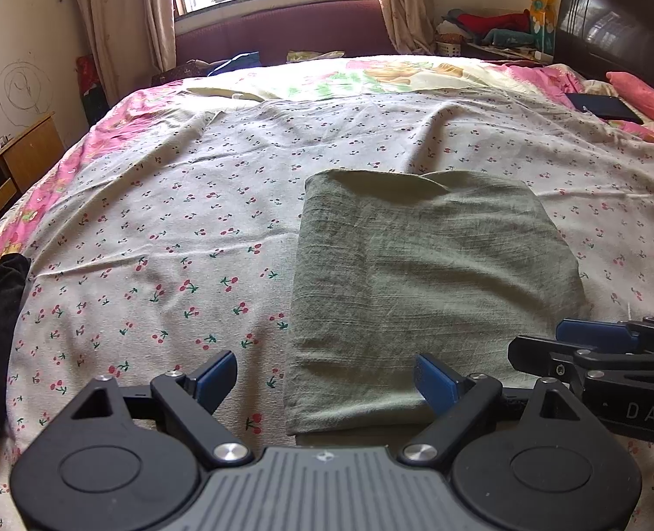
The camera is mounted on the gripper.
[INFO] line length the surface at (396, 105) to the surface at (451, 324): 0.45 m
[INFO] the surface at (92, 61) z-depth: 1.50 m
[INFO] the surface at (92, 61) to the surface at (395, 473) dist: 2.70 m
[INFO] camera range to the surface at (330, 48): 1.73 m
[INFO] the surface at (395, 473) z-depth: 0.05 m
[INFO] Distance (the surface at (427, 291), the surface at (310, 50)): 2.09 m
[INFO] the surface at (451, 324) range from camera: 0.18 m
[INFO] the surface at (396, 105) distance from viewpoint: 0.50 m
